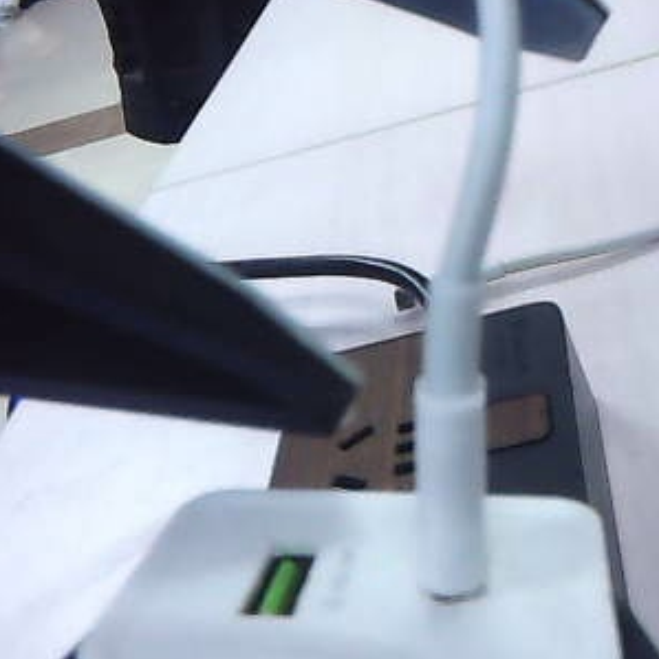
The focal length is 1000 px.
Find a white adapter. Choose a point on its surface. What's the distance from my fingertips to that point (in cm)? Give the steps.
Where the fingertips would meet: at (370, 622), depth ≈ 9.6 cm
White adapter: at (272, 638), depth ≈ 8.3 cm
Ahead = object depth - fingertip depth = 8.3 - 9.6 = -1.3 cm
Right of the fingertips ≈ -0.7 cm
Down from the fingertips ≈ -0.4 cm
Straight-line distance = √(ahead² + right² + down²) = √((-1.3)² + (-0.7)² + (-0.4)²) = 1.5 cm
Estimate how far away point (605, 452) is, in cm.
24.1
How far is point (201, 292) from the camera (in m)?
0.102
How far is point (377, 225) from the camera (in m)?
0.380
